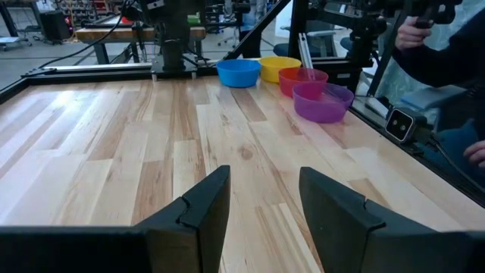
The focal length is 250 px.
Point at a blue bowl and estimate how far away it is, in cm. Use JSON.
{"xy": [241, 76], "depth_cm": 62.7}
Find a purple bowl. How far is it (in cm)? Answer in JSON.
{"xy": [320, 107], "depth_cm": 45.2}
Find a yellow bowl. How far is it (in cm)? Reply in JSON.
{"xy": [276, 61], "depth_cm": 70.7}
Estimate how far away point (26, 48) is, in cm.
310.4
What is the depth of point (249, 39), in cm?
72.5
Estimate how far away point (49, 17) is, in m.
2.992
